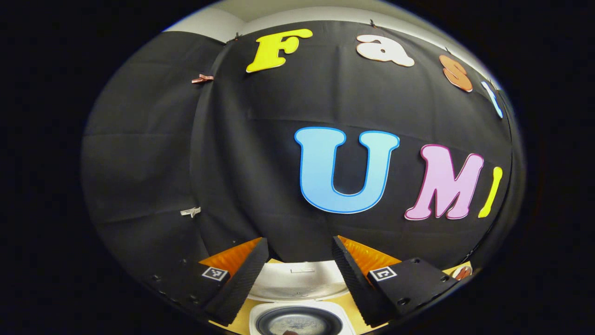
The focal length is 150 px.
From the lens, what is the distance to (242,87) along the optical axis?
52.6cm

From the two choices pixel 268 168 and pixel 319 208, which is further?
pixel 268 168

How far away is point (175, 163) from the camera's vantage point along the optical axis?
1.584 ft

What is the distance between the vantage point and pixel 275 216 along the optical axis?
52.0 centimetres

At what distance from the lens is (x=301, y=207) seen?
49.8 cm

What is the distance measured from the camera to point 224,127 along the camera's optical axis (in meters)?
0.55

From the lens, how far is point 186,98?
465 mm

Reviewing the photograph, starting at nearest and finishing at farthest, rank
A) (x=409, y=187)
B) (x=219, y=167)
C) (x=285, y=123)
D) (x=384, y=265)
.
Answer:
1. (x=384, y=265)
2. (x=409, y=187)
3. (x=285, y=123)
4. (x=219, y=167)

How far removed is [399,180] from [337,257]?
0.41 meters

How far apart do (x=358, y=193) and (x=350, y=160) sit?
12.0 centimetres

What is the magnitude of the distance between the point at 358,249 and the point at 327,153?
0.39m

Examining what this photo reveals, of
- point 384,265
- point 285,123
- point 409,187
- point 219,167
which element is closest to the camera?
point 384,265

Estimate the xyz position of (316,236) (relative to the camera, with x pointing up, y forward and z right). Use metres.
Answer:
(-0.270, 0.487, 0.067)

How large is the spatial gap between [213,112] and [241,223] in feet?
1.89

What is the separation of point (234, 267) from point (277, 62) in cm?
71.3

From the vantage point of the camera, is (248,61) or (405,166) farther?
(248,61)

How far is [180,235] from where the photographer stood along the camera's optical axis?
479mm

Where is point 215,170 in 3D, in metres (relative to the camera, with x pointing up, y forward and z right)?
(-0.002, 0.584, -0.364)

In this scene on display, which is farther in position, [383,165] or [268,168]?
[268,168]

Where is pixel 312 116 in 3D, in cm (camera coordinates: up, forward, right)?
(20.7, 47.1, 4.7)

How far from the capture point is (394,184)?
40.6 centimetres

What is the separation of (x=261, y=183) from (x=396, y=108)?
558mm

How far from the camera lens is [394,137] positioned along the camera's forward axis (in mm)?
390
